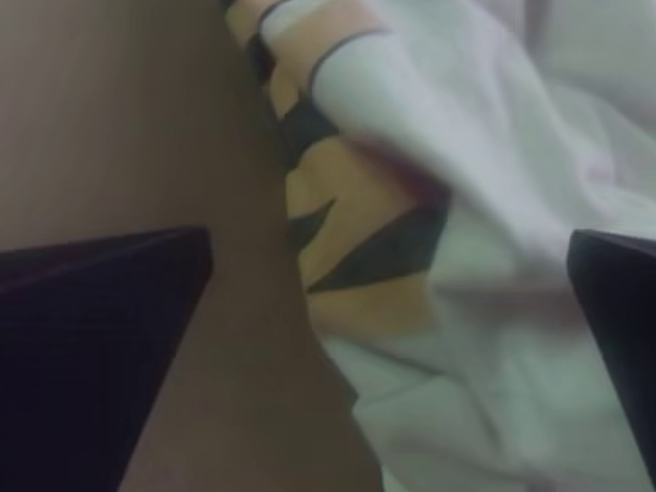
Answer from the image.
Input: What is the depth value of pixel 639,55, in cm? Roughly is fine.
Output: That's 17 cm.
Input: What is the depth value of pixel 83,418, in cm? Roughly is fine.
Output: That's 7 cm.
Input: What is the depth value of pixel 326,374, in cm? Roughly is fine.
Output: That's 19 cm.
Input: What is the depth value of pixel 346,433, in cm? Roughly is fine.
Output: That's 19 cm.
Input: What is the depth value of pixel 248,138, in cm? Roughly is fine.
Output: That's 19 cm.
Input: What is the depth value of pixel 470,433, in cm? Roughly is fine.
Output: That's 13 cm.
